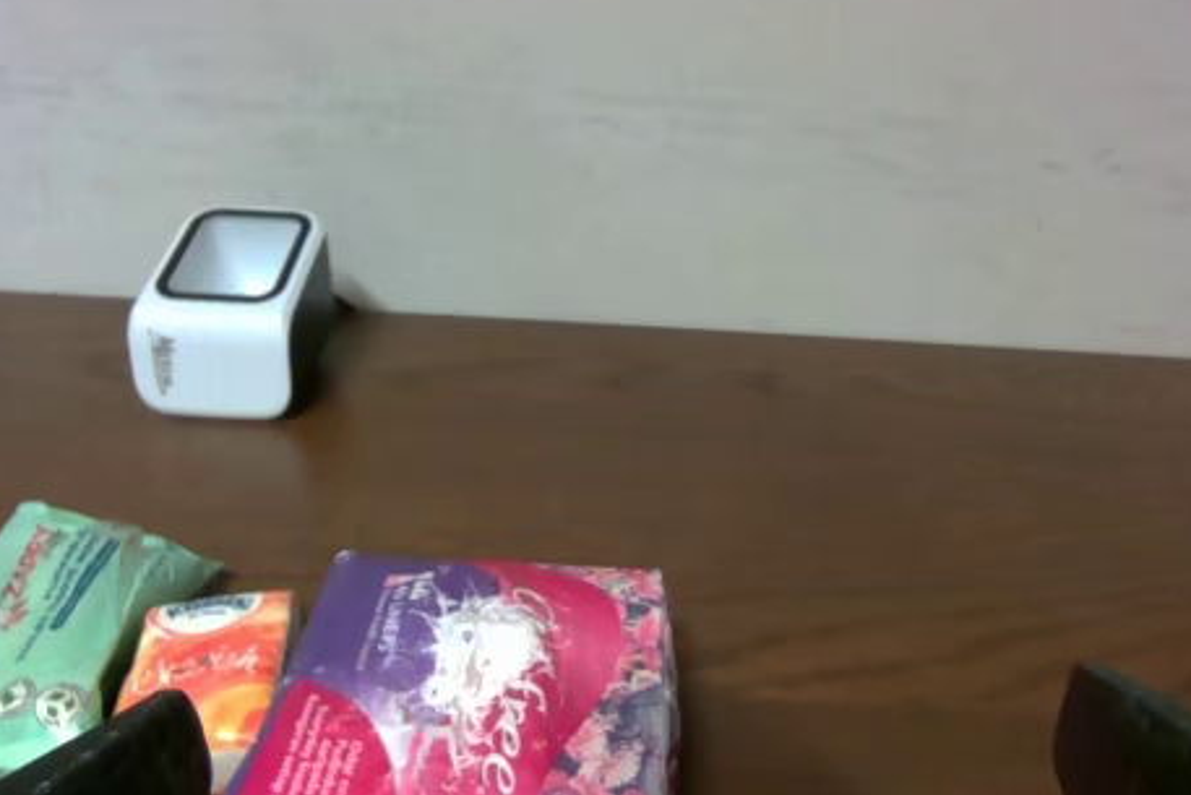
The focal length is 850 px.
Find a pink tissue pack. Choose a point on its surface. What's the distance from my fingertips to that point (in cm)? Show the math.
Where the fingertips would meet: at (610, 758), depth ≈ 9.5 cm
Pink tissue pack: at (449, 793), depth ≈ 21.2 cm
Ahead = object depth - fingertip depth = 21.2 - 9.5 = 11.7 cm
Right of the fingertips ≈ -4.1 cm
Down from the fingertips ≈ 5.2 cm
Distance = √(ahead² + right² + down²) = √(11.7² + (-4.1)² + 5.2²) = 13.4 cm
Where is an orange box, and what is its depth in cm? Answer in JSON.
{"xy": [212, 642], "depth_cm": 28.8}
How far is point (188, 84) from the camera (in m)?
0.52
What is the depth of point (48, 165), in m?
0.55
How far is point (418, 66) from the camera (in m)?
0.51
